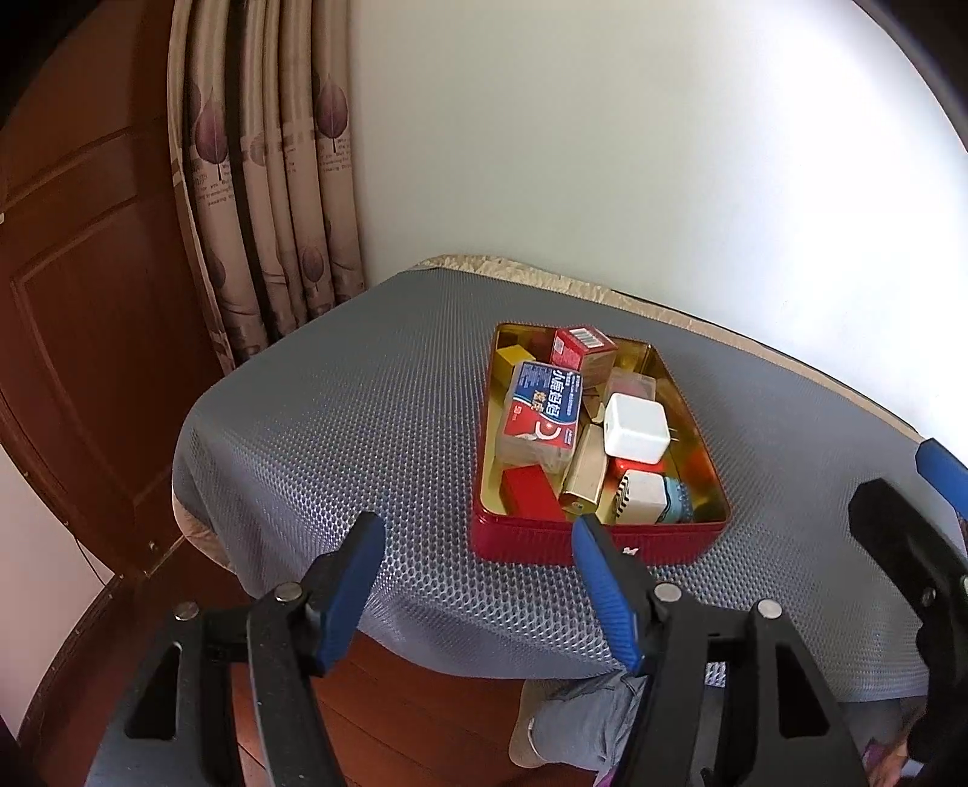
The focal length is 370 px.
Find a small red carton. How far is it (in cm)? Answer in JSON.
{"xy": [583, 349], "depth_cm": 32.9}
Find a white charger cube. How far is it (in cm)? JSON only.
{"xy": [634, 427], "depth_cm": 27.5}
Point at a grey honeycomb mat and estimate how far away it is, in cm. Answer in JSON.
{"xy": [362, 411], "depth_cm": 35.9}
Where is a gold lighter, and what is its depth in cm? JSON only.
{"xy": [583, 473], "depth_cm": 27.6}
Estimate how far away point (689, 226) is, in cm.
52.2
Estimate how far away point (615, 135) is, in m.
0.484
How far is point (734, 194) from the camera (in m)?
0.443
